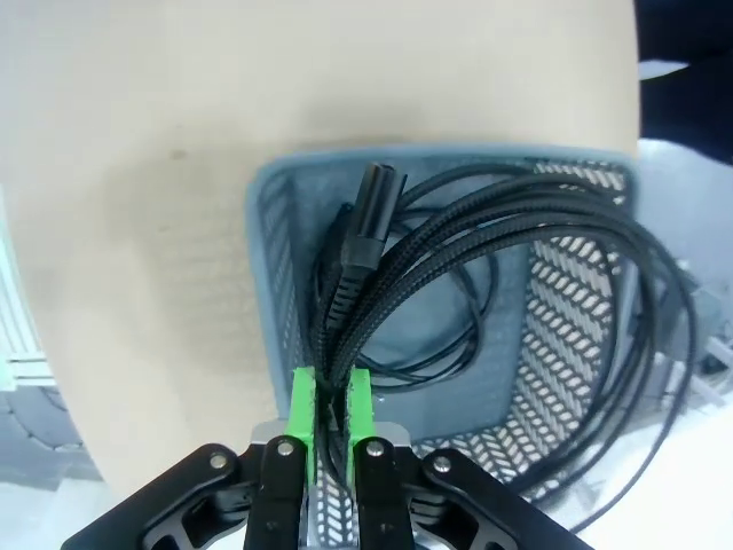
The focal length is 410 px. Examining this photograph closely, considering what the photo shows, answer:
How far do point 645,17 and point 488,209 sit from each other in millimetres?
838

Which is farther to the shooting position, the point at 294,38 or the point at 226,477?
the point at 294,38

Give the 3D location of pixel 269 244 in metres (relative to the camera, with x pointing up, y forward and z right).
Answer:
(0.021, 0.209, -0.050)

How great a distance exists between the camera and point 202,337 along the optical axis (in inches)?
13.23

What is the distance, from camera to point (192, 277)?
31.6 centimetres

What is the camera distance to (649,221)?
1340 millimetres

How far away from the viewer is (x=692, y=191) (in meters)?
1.32

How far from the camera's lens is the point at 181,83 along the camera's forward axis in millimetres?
260

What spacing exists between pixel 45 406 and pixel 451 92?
186.9 cm

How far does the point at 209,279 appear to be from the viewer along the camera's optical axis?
319 mm

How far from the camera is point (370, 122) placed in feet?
0.96

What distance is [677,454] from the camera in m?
1.62

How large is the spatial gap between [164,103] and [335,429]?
262 mm

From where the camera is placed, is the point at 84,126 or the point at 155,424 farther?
the point at 155,424

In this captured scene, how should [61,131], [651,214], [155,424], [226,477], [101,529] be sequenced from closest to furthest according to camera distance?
[101,529], [226,477], [61,131], [155,424], [651,214]

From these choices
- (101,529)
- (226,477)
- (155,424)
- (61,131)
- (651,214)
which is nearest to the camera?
(101,529)

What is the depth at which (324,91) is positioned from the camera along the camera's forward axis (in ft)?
0.92

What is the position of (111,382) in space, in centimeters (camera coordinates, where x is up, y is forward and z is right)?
(-9.3, 34.0, -24.5)

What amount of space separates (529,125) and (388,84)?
121 millimetres

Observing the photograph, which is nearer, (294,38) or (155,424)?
(294,38)

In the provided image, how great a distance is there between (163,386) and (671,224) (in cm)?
178.1

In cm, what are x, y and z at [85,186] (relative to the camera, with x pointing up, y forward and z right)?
(8.0, 27.5, -22.6)

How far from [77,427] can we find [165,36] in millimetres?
393
